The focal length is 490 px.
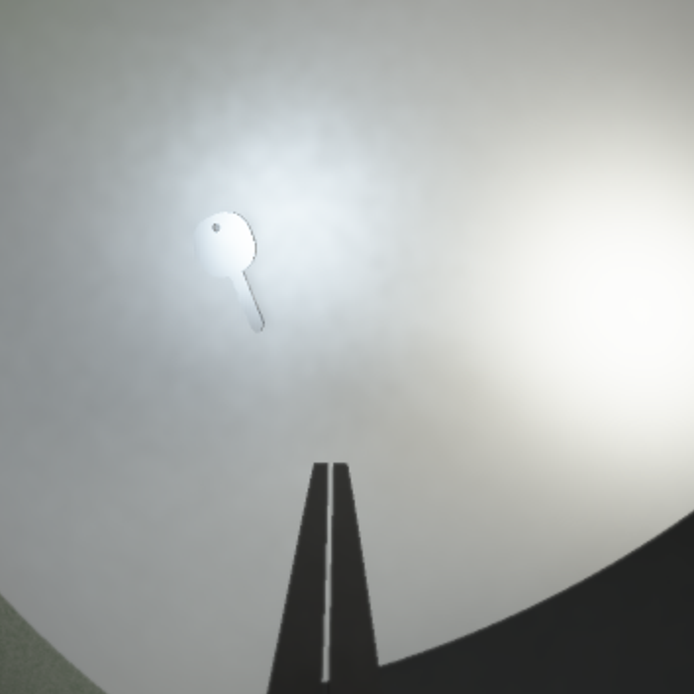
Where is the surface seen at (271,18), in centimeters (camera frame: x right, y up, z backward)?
(-3.1, 13.9, -17.5)

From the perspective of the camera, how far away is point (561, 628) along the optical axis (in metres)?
0.472

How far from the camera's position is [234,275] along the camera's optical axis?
0.209 metres

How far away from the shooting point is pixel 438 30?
170 mm

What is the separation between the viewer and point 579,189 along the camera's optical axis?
18.5 centimetres

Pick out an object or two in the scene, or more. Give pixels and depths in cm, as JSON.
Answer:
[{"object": "key", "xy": [230, 257], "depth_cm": 20.6}]

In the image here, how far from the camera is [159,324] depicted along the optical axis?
0.732 feet

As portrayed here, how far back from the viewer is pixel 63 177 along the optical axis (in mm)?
205

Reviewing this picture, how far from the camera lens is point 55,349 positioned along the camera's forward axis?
235 mm

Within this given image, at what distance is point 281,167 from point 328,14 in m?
0.070

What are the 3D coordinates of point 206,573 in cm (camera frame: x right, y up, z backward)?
(-8.3, -14.0, -27.1)

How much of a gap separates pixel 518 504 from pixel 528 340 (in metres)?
0.088

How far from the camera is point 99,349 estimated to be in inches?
9.11

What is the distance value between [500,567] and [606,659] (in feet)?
1.039
